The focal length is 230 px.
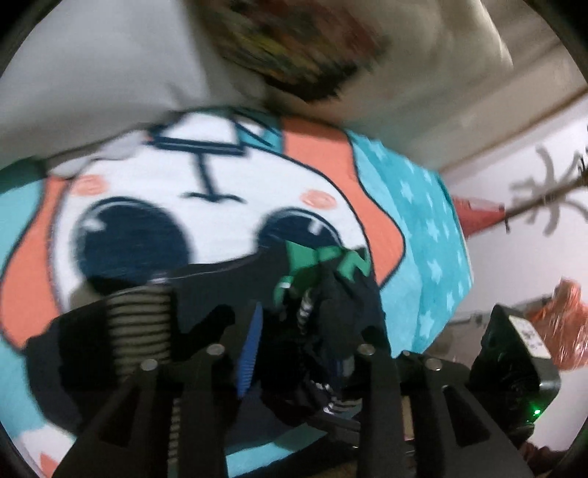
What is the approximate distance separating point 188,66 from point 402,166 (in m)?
0.446

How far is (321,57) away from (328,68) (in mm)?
16

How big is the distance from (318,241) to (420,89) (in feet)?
0.800

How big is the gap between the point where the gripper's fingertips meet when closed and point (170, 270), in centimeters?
9.3

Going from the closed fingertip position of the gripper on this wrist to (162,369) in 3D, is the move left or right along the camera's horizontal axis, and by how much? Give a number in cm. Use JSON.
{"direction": "left", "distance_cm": 4.7}

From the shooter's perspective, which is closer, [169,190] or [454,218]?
[169,190]

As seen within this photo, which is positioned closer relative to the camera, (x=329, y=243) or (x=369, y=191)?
(x=329, y=243)

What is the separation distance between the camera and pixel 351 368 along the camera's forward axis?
2.72 inches

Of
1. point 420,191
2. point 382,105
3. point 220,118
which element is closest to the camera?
point 220,118

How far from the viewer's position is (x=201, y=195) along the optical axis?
7.05 inches

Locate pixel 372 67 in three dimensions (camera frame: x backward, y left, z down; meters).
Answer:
(-0.151, -0.075, -0.166)

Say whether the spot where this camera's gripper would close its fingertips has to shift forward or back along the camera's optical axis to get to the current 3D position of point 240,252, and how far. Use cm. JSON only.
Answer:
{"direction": "forward", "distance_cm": 5.5}

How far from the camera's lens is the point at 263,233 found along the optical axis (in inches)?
7.95

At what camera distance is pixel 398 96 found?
20.8 centimetres

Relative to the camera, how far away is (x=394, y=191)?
36.6 cm

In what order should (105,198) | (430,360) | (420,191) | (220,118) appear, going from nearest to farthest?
(430,360), (105,198), (220,118), (420,191)

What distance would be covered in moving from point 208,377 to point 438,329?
17.00 inches

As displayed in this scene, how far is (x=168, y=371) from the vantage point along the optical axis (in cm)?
6.3

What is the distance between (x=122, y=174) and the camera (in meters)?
0.144

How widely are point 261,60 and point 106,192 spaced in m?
0.176

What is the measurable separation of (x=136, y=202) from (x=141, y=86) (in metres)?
0.092

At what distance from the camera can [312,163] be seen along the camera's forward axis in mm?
261

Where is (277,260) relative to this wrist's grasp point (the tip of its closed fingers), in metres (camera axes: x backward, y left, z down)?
(-0.062, 0.012, -0.022)

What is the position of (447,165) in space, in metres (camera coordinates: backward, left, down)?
(-0.573, -0.507, -0.264)

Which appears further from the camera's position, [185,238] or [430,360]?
[185,238]

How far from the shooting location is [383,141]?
403mm

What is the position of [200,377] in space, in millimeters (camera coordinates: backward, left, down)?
(-60, 30, 42)
